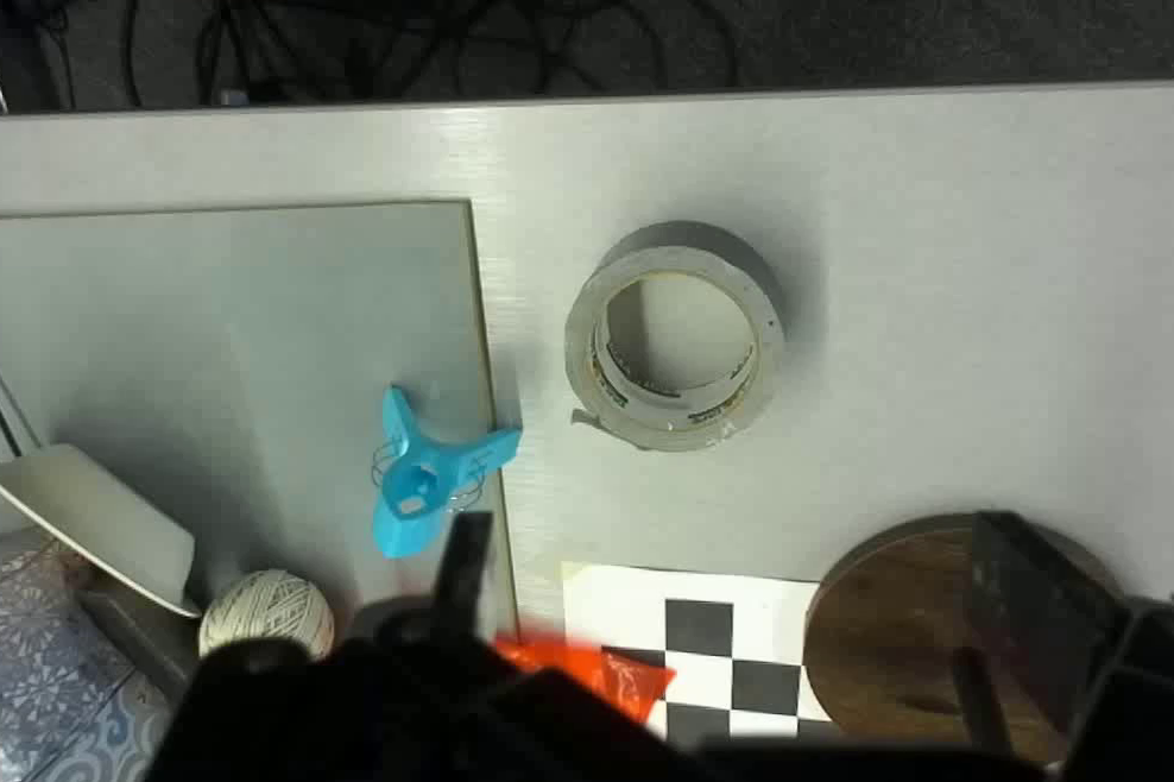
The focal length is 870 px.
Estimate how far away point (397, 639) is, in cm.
11.4
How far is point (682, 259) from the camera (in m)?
0.389
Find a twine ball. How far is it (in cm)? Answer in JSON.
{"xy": [271, 607], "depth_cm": 53.5}
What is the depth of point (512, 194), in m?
0.441
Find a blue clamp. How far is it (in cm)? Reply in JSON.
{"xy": [435, 467], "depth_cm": 44.2}
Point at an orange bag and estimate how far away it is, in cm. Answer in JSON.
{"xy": [625, 681], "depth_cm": 54.8}
